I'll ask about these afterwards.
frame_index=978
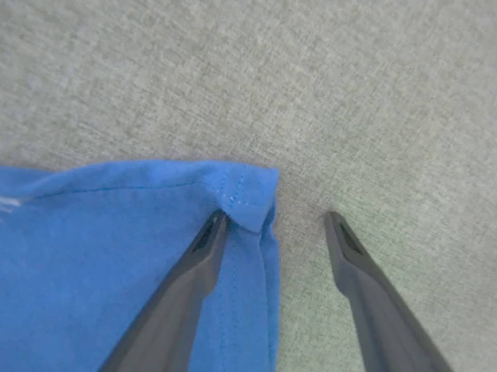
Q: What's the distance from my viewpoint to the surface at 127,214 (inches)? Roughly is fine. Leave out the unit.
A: 3
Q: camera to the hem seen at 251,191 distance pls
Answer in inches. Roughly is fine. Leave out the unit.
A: 3
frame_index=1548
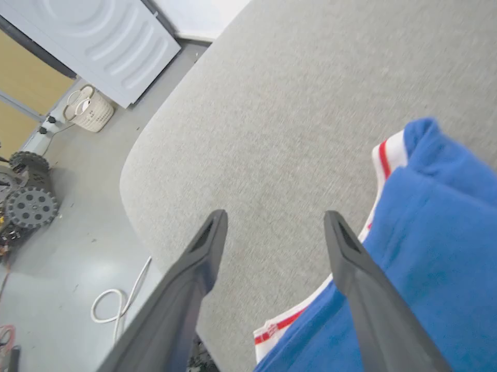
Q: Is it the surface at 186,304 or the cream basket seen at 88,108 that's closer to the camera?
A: surface at 186,304
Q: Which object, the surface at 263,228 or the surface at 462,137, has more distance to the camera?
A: surface at 263,228
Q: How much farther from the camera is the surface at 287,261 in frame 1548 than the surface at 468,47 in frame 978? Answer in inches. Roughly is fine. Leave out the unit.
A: 3
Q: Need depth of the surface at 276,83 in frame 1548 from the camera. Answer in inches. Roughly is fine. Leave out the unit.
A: 10
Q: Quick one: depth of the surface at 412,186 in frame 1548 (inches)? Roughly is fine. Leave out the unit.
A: 5
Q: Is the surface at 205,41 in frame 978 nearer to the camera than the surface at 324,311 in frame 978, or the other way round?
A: surface at 205,41 in frame 978
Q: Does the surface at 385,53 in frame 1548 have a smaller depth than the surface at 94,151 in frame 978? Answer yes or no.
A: no
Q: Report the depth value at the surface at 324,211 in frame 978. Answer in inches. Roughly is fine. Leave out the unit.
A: 4
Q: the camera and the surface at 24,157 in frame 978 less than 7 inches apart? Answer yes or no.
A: yes
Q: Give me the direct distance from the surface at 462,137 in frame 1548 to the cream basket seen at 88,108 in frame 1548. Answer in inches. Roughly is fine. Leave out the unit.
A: 66
